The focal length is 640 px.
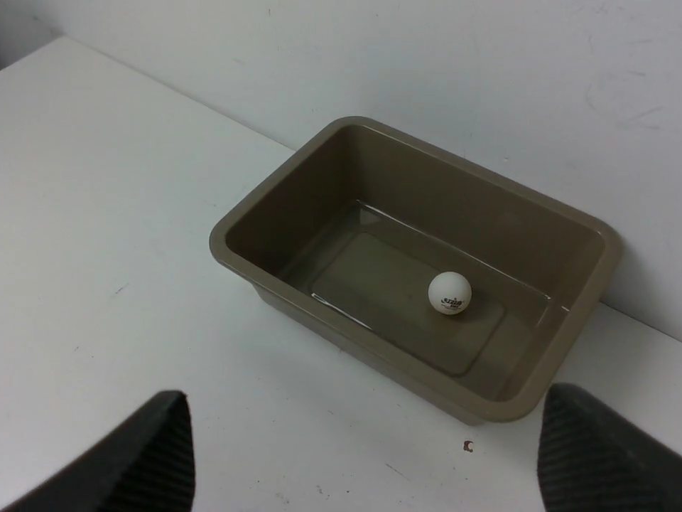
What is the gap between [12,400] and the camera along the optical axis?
562mm

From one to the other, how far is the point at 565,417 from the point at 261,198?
51.0cm

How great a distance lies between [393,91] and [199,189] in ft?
0.82

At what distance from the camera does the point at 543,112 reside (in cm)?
54.1

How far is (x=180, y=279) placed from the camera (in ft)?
2.12

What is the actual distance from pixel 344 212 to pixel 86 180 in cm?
29.6

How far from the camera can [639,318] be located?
24.43 inches

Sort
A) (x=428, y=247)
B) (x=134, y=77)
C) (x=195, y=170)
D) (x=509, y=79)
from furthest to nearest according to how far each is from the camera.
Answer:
(x=134, y=77)
(x=195, y=170)
(x=428, y=247)
(x=509, y=79)

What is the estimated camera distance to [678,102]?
468mm

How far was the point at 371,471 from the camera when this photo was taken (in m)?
0.52

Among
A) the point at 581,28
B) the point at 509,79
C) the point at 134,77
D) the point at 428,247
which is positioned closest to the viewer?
the point at 581,28

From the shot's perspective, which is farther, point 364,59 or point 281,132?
point 281,132

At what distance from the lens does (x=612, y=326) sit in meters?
0.61

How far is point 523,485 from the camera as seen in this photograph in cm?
51.4

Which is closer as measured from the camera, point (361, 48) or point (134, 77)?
point (361, 48)

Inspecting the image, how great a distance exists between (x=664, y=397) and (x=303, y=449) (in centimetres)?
31.9

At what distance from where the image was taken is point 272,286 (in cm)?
52.5

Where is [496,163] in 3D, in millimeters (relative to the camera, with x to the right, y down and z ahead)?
(146, -86, 606)

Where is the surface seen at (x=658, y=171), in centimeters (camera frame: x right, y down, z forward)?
(25.1, -6.7, 51.2)

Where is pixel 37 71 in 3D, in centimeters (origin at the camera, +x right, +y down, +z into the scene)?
(-40.2, -24.4, 86.6)

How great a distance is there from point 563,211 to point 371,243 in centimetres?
19.6

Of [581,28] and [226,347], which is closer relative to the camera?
[581,28]

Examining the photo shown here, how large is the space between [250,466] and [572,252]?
341 millimetres
